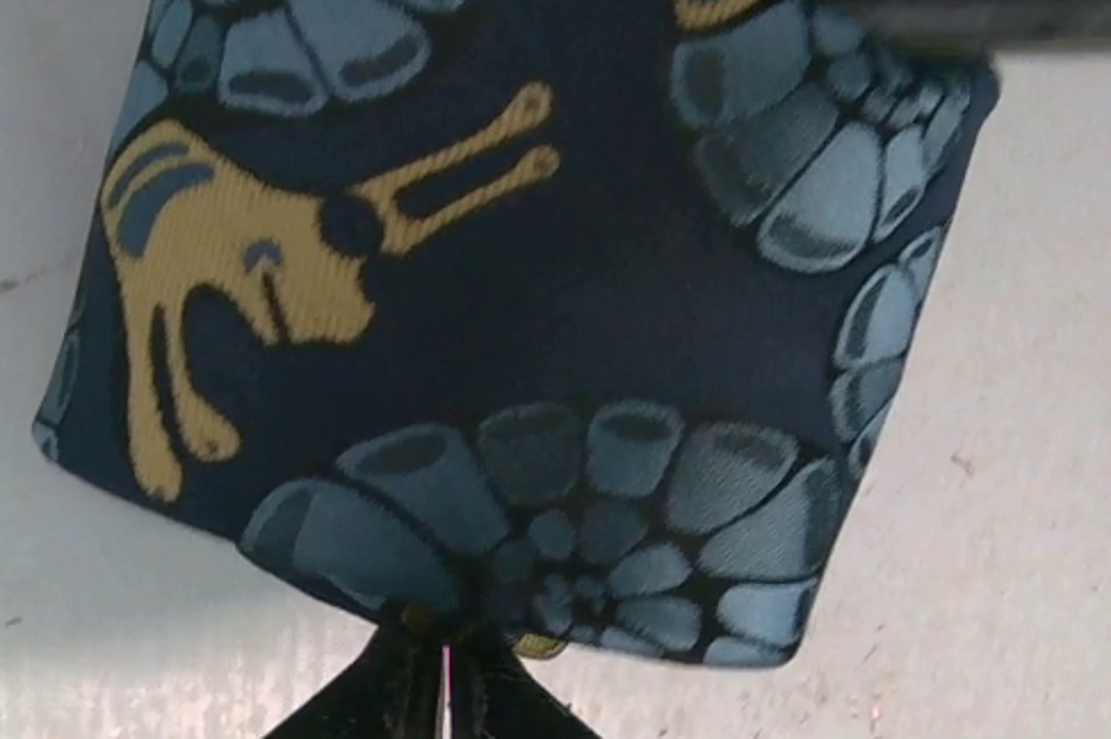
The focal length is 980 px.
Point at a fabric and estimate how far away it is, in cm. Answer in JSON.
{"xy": [530, 190], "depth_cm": 9.4}
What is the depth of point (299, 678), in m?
0.16
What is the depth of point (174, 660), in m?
0.15
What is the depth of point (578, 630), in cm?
10.2
